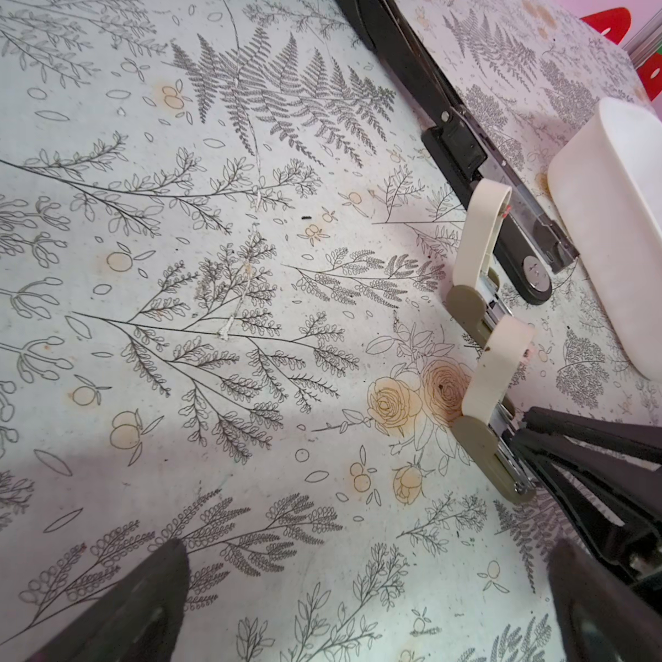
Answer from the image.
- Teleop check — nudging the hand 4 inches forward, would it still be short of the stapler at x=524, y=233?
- Yes.
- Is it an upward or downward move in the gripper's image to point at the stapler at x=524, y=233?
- Up.
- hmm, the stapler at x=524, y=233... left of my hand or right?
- Right.
